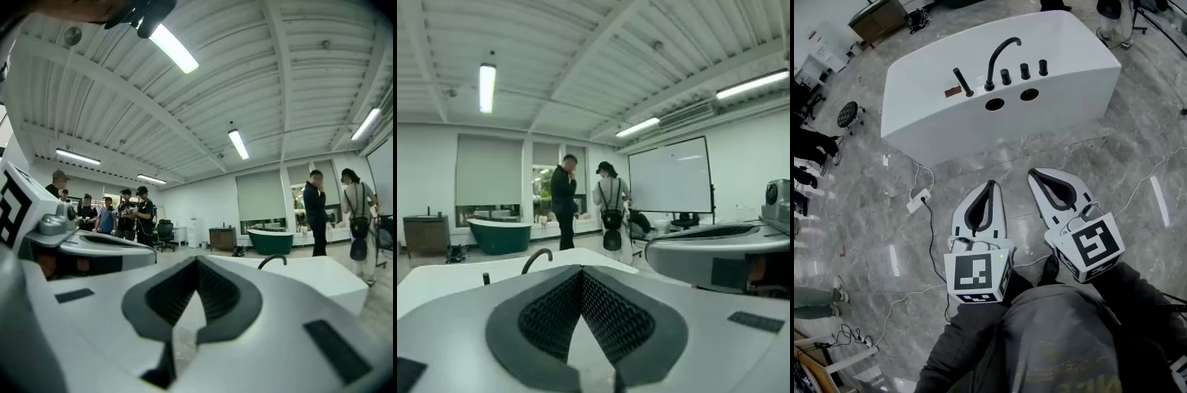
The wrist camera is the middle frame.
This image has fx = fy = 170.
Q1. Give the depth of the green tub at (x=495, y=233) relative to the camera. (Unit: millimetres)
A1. Estimated at 2743 millimetres.

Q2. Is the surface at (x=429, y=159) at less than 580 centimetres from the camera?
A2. yep

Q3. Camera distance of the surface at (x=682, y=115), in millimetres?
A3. Maybe 3126 millimetres.

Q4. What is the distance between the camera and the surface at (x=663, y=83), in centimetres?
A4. The surface at (x=663, y=83) sits about 234.8 centimetres away.

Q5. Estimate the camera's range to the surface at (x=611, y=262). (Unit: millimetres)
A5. About 1288 millimetres from the camera.

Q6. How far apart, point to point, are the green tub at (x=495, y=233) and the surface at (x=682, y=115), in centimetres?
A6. I get 442.3 centimetres.

